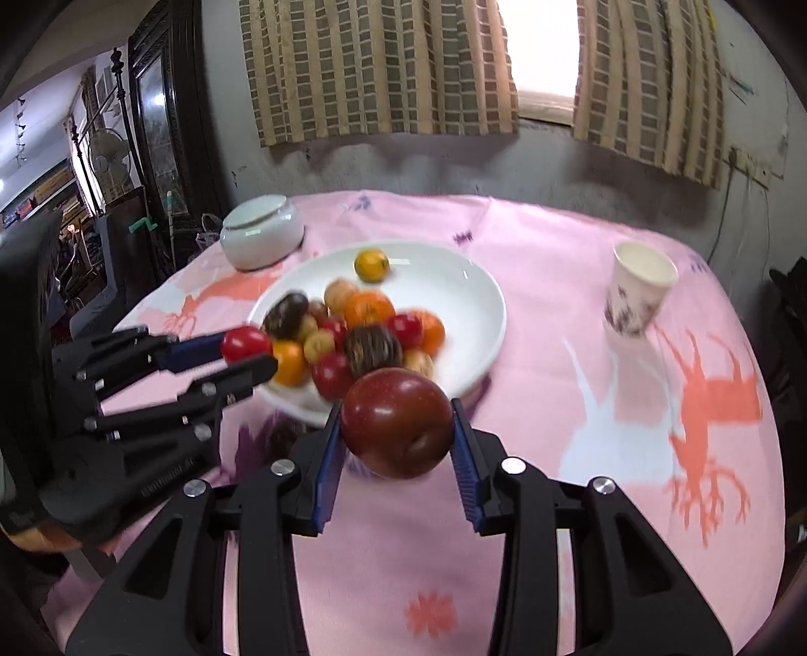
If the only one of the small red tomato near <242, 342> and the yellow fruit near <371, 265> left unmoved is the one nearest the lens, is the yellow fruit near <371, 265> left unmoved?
No.
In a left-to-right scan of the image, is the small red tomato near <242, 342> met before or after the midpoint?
Before.
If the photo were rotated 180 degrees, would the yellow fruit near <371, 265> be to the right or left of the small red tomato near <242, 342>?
Left.
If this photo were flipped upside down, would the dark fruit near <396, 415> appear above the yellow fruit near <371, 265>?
Yes.
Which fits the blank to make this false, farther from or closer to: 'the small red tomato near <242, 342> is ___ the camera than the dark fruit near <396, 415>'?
Closer to.
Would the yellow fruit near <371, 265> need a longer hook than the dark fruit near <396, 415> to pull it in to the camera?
Yes.
